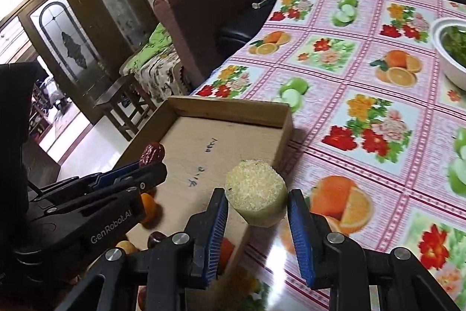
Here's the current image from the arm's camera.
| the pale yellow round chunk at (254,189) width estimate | 37 millimetres. |
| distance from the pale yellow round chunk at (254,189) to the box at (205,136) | 209 millimetres. |
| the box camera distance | 306 millimetres. |
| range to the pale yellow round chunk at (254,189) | 111 millimetres. |
